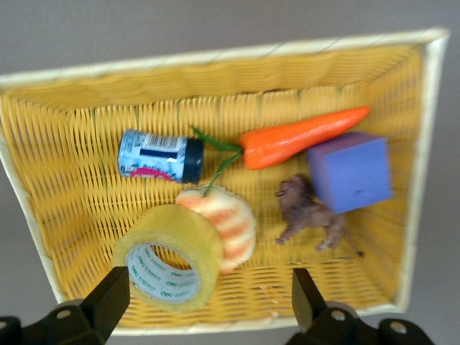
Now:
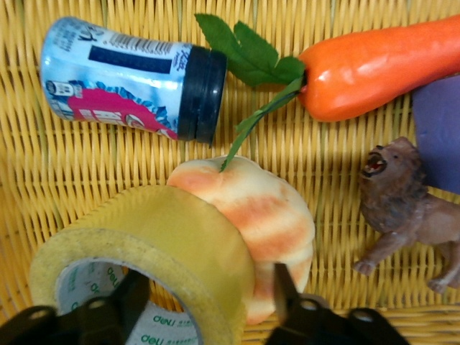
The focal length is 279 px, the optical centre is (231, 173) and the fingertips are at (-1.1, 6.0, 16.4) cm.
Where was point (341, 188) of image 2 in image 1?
[271, 199]
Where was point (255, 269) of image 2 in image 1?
[223, 245]
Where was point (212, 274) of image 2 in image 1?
[202, 248]
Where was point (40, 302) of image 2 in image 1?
[117, 265]
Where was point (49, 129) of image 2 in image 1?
[108, 174]
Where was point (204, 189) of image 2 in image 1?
[195, 206]
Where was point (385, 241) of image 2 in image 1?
[290, 227]
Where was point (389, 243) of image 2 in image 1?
[292, 228]
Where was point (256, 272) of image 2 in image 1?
[224, 246]
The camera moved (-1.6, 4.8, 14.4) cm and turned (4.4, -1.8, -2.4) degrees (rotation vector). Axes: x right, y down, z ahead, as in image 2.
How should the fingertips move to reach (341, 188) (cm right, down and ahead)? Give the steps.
Same point in image 1: (271, 199)
Lens distortion: small
Without the rotation = (271, 199) rotated by (-4.4, 1.8, 2.4) degrees = (279, 223)
Parallax in x = 279 − 341 = -62 px
Pixels from centre = 279 − 231 = 48 px
Depth = (focal length × move right − pixels from centre × move ahead) / parallax = (279 × (-1.6) − 48 × 14.4) / (-62) = (-446.4 − 691.2) / (-62) = -1137.6 / (-62) = 18.3 cm
Right of the camera = (x − centre x) × depth / focal length = (341 − 231) × 18.3 / 279 = 7.2 cm
Down from the camera = (y − centre y) × depth / focal length = (188 − 173) × 18.3 / 279 = 1.0 cm
From the fingertips = (right, down, depth) − fingertips = (7.2, 1.0, 18.3) − (-1.1, 6.0, 16.4) = (8.3, -5.0, 1.9) cm
Between the fingers? no
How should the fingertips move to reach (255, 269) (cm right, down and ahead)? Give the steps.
Same point in image 1: (223, 245)
Lens distortion: small
Without the rotation = (223, 245) rotated by (-4.4, 1.8, 2.4) degrees = (228, 268)
Parallax in x = 228 − 255 = -27 px
Pixels from centre = 228 − 231 = -3 px
Depth = (focal length × move right − pixels from centre × move ahead) / parallax = (279 × (-1.6) − (-3) × 14.4) / (-27) = (-446.4 − (-43.2)) / (-27) = -403.2 / (-27) = 14.9 cm
Right of the camera = (x − centre x) × depth / focal length = (255 − 231) × 14.9 / 279 = 1.3 cm
Down from the camera = (y − centre y) × depth / focal length = (269 − 173) × 14.9 / 279 = 5.1 cm
From the fingertips = (right, down, depth) − fingertips = (1.3, 5.1, 14.9) − (-1.1, 6.0, 16.4) = (2.4, -0.9, -1.5) cm
Between the fingers? maybe
